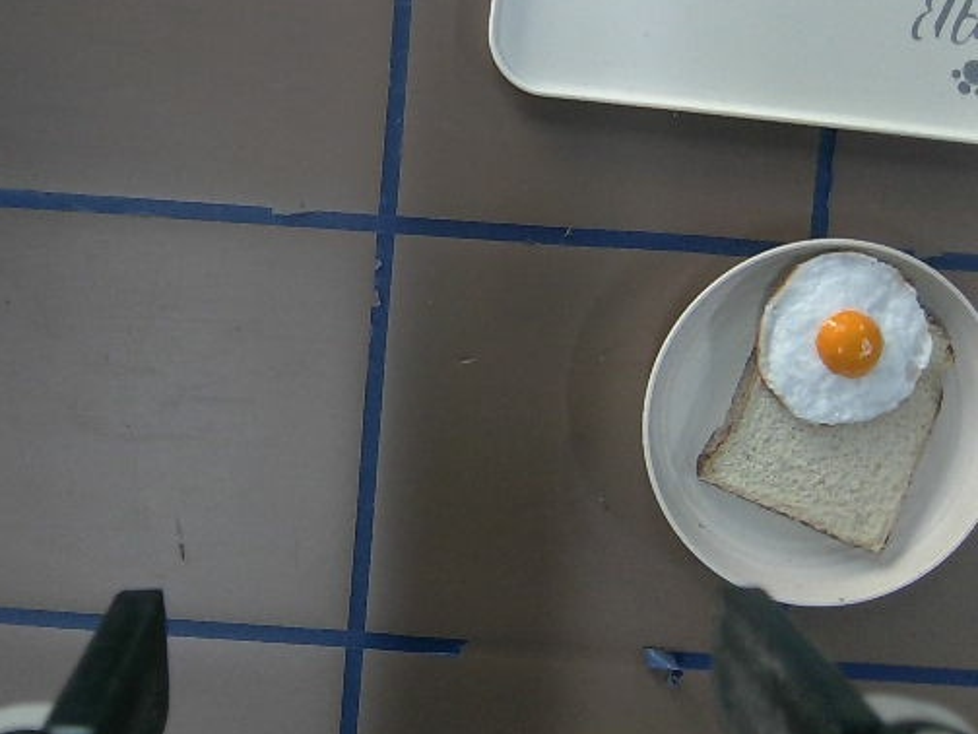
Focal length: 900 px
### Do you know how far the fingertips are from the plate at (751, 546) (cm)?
That's about 40.7 cm.

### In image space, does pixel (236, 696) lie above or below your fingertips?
In the photo, pixel (236, 696) is below the fingertips.

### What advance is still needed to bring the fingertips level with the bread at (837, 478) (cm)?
32.1 cm ahead.

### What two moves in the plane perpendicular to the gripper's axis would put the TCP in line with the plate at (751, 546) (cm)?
In the gripper's frame, pointing the fingers straight at the plate at (751, 546) calls for a shift of 20.5 cm to the right and 12.2 cm down.

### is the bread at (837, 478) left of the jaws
Nope

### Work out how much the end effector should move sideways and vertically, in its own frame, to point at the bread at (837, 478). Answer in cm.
Move 24.6 cm to the right and 8.1 cm down.

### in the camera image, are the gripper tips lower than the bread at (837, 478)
Yep.

